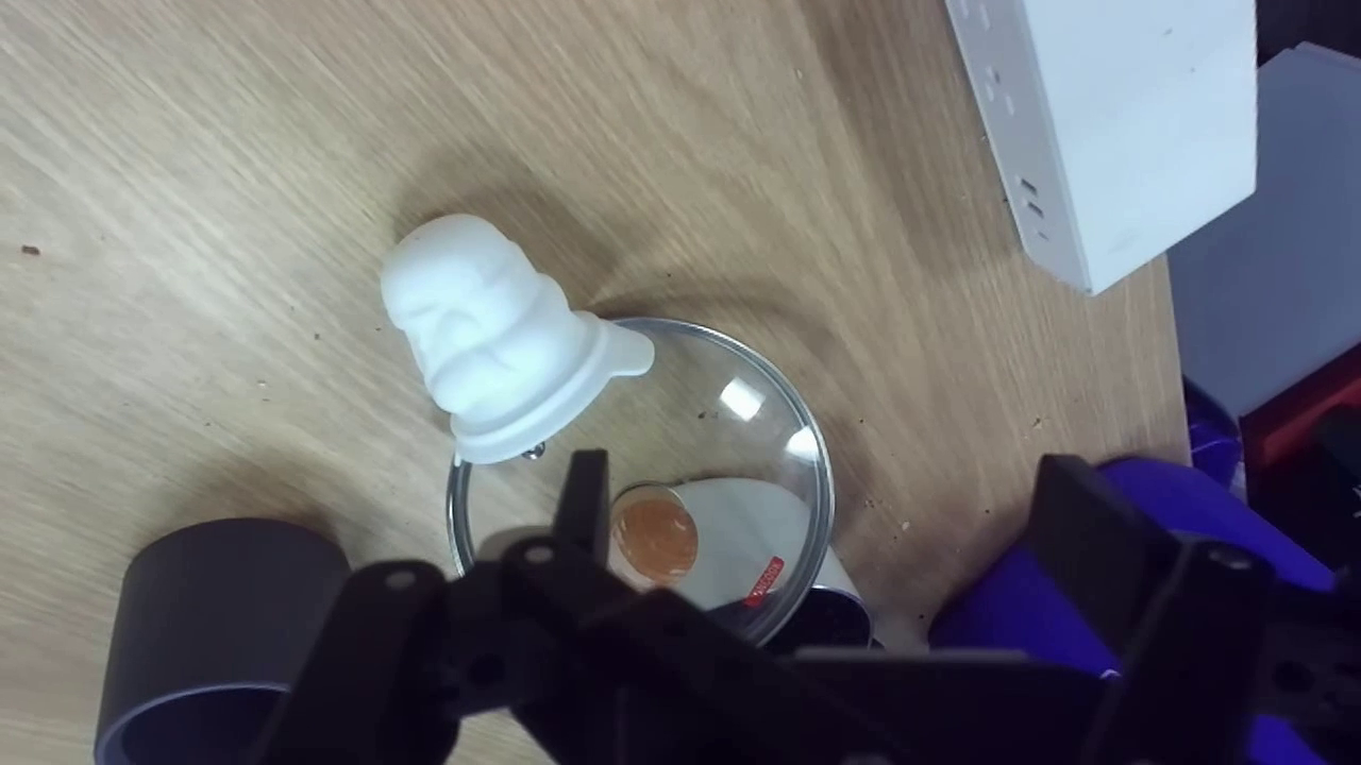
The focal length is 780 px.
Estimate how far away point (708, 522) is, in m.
0.385
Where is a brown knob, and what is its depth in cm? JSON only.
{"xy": [656, 538], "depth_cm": 30.4}
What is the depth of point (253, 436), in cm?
32.9
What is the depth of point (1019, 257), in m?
0.392
